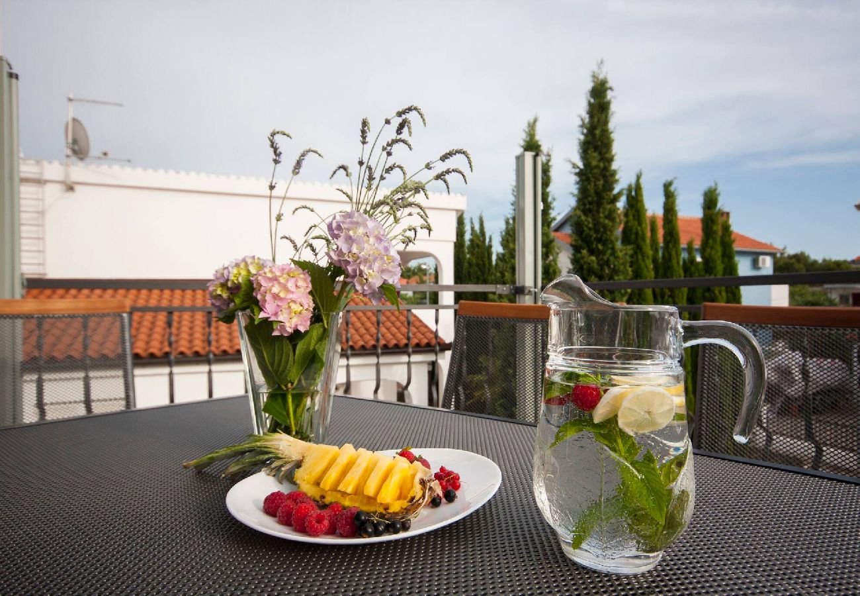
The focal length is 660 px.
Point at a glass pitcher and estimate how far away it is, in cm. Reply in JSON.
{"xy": [624, 424], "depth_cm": 49.1}
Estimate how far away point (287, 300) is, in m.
0.747
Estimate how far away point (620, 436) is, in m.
0.494
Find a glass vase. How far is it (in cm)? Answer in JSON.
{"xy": [291, 397], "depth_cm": 81.2}
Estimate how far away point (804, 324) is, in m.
0.974
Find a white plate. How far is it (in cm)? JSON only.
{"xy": [426, 521], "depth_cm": 60.1}
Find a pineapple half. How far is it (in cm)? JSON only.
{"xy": [335, 473], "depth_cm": 60.9}
